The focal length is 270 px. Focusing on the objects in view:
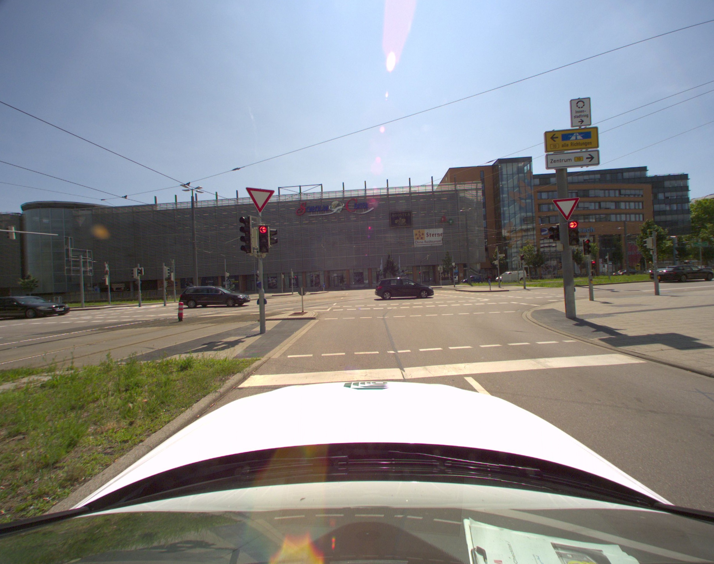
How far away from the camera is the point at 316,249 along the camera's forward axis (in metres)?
64.4

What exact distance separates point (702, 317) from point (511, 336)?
5638 mm

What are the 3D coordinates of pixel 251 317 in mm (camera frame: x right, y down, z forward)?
(-5106, 1672, 12317)

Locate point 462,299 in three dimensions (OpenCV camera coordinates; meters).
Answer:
(6.55, 1.22, 17.33)

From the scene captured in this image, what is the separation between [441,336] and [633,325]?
5.12 meters

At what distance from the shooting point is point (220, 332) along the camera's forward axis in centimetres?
836

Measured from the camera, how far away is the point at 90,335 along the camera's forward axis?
29.8 ft

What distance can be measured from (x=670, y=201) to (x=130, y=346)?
4515 inches

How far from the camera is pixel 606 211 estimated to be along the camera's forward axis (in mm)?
68208

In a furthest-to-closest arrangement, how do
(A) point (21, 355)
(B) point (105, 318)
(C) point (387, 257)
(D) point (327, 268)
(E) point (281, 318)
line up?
(D) point (327, 268) > (C) point (387, 257) > (B) point (105, 318) > (E) point (281, 318) > (A) point (21, 355)

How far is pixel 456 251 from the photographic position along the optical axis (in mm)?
62582

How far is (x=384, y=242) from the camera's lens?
63585 millimetres

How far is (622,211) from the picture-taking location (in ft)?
226

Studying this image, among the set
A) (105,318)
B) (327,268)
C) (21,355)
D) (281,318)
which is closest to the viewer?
(21,355)

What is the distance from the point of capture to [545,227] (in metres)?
67.5

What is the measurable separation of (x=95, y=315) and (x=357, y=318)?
17.5 meters

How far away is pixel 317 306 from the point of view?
53.0ft

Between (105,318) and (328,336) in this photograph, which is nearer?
(328,336)

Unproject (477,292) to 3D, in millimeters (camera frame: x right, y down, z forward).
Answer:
(10221, 1044, 23583)

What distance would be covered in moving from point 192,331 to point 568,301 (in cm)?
1688

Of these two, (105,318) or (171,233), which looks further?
(171,233)

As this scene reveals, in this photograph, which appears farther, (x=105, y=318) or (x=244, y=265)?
(x=244, y=265)

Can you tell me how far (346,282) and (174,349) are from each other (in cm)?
5827
